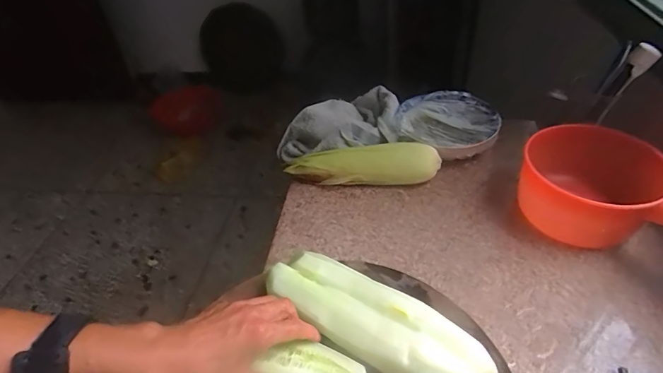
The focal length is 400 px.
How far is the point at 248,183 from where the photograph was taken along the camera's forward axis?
1895 mm

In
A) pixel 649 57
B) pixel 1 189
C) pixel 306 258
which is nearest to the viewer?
pixel 306 258

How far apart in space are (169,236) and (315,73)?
1076 millimetres

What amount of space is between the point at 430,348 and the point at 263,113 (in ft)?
6.12

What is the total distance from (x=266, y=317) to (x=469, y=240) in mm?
323

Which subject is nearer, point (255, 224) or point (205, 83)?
point (255, 224)

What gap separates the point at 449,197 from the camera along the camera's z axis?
0.64 m

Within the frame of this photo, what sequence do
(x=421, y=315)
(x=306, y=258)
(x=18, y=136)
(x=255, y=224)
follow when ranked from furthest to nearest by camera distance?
(x=18, y=136) → (x=255, y=224) → (x=306, y=258) → (x=421, y=315)

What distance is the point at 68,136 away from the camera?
7.350ft

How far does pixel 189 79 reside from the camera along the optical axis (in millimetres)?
2330

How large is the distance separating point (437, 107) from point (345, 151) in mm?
219

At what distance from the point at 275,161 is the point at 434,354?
1.61 metres

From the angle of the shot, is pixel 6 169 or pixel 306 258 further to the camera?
pixel 6 169

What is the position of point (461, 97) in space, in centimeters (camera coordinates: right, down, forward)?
(24.5, -16.6, 75.6)

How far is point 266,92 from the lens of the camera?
2.17 metres

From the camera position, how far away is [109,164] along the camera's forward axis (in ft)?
6.71

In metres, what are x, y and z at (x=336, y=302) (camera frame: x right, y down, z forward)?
(0.005, 0.124, 0.430)

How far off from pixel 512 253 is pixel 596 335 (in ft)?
0.43

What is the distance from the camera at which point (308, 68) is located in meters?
2.11

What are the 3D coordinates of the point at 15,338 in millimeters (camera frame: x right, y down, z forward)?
(-234, 113, 299)

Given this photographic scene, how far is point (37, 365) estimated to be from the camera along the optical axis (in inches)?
11.69

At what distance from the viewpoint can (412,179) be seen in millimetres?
642
